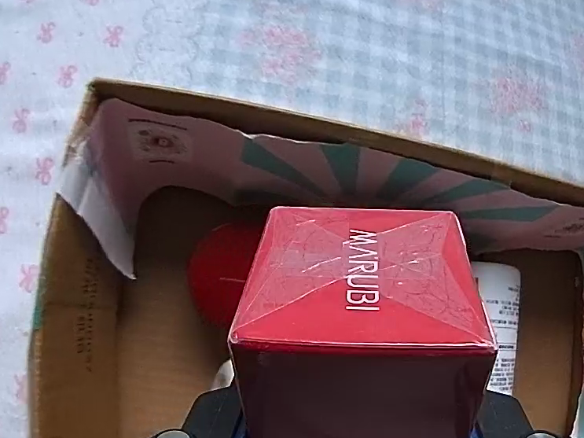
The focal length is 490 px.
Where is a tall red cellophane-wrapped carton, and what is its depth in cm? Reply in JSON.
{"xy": [359, 372], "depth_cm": 7.7}
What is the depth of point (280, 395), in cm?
8.0
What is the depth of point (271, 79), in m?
0.31
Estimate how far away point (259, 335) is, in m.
0.08
